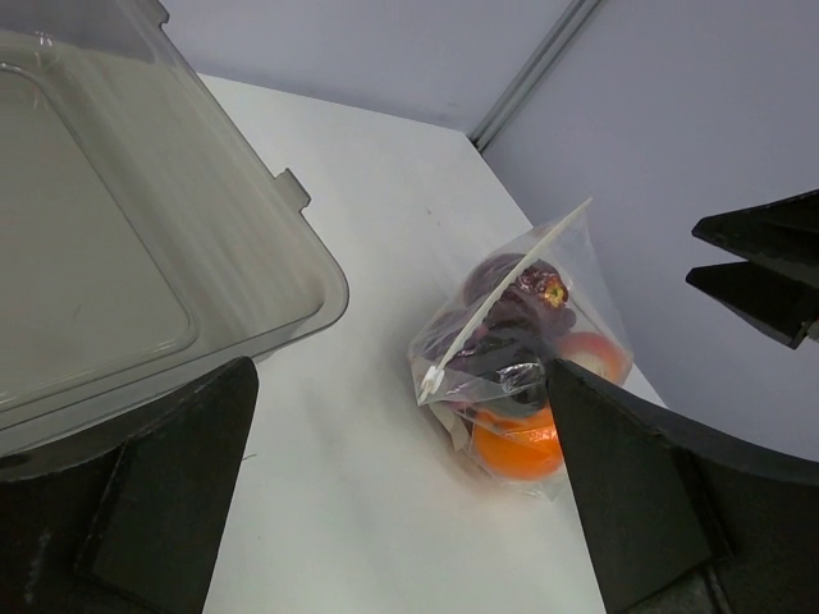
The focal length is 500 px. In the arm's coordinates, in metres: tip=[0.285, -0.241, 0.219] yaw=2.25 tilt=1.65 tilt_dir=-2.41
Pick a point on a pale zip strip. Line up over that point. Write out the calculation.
Pale zip strip: at (488, 303)
Going straight down, the gripper lands at: (212, 574)
Gap right in the picture ~ 0.108 m
Gap up in the picture ~ 0.159 m
Picture right, in the arm's axes = (cos(yaw), sin(yaw)) = (cos(2.25), sin(2.25)) = (-0.628, 0.778)
Picture up, in the arm's axes = (-sin(yaw), cos(yaw)) = (-0.778, -0.628)
Move = gap right * picture right + gap up * picture up = 0.108 * (-0.628, 0.778) + 0.159 * (-0.778, -0.628) = (-0.192, -0.016) m
New position = tip + move = (0.285, -0.241) + (-0.192, -0.016) = (0.093, -0.257) m
Length of the move = sqrt((-0.192)**2 + (-0.016)**2) = 0.193 m
Lined up before moving (within 0.02 m)? 0.193 >= 0.02, so no
